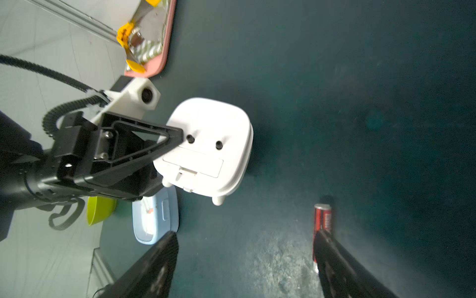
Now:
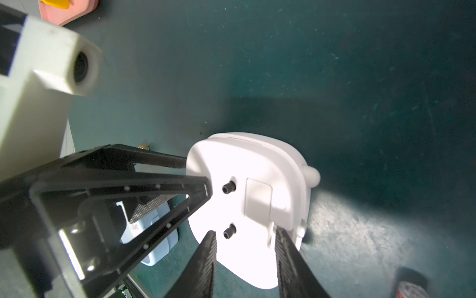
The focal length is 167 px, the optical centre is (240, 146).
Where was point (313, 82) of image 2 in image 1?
[267, 98]
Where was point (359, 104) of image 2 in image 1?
[287, 106]
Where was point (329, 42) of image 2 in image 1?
[274, 80]
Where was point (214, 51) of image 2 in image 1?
[221, 89]
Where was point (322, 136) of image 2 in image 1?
[272, 125]
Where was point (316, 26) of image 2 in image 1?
[268, 74]
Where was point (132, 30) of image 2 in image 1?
[176, 84]
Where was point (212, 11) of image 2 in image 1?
[222, 71]
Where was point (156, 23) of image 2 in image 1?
[191, 79]
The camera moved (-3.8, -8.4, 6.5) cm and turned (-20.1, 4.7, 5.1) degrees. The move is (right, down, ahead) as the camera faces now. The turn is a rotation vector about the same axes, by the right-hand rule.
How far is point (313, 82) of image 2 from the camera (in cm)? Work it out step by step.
Same point in image 1: (267, 98)
Lens distortion: small
With the camera's turn undone = (267, 98) rotated by (20.1, -4.7, -5.1) degrees = (249, 23)
Shift in x = 249 − 313 = -64 px
Pixels from centre = 249 − 240 = 9 px
Depth = (focal length × move right − pixels from centre × move ahead) / shift = (167 × (-3.8) − 9 × 6.5) / (-64) = (-634.6 − 58.5) / (-64) = -693.1 / (-64) = 10.8 cm
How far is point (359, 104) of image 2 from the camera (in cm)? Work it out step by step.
Same point in image 1: (287, 106)
Lens distortion: small
With the camera's turn undone = (287, 106) rotated by (20.1, -4.7, -5.1) degrees = (272, 33)
Shift in x = 272 − 359 = -87 px
Pixels from centre = 272 − 240 = 32 px
Depth = (focal length × move right − pixels from centre × move ahead) / shift = (167 × (-3.8) − 32 × 6.5) / (-87) = (-634.6 − 208) / (-87) = -842.6 / (-87) = 9.7 cm
